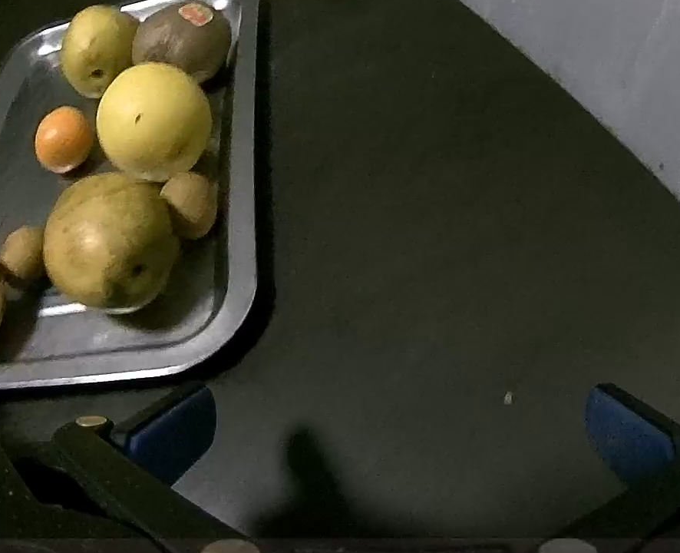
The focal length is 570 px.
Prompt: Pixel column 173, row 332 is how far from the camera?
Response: 22.8 centimetres.

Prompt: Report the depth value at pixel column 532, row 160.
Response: 26.1 centimetres.

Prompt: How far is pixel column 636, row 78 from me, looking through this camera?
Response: 23.8 centimetres.

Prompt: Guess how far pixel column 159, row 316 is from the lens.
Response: 23.3 centimetres.

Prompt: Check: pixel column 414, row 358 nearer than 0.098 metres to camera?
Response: No.

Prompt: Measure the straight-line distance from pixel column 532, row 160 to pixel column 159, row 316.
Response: 18.5 centimetres.

